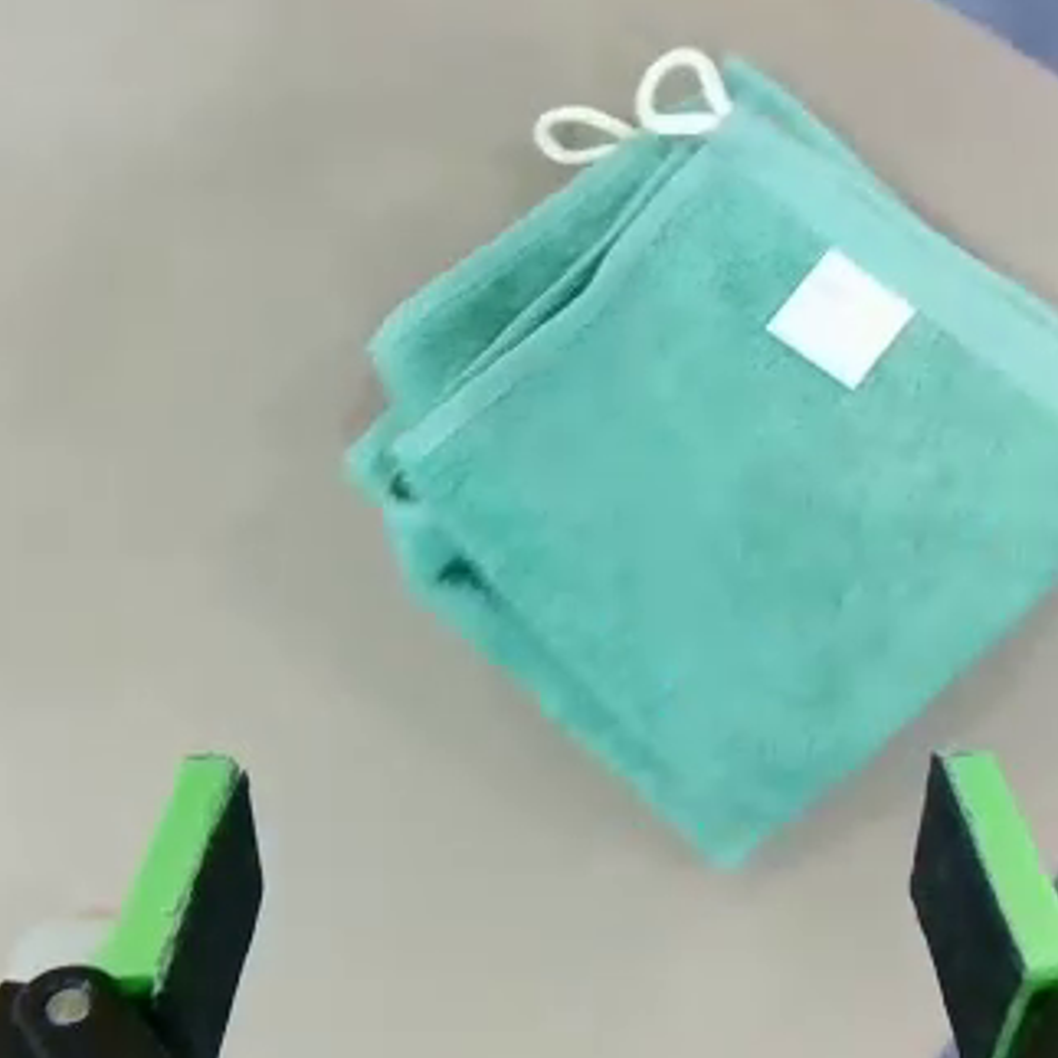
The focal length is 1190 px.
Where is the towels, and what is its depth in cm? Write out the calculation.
Location: (758, 473)
Endpoints: (509, 233), (969, 667)
Apparent span = √((969 - 509)² + (667 - 233)²) = 632 px
Physical span ≈ 18.8 cm
Distance from the camera = focal length · physical span / apparent span = 1190 · 18.8 / 632 = 35.4 cm
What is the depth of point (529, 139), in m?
0.394
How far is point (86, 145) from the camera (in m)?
0.396
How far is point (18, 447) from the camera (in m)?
0.388
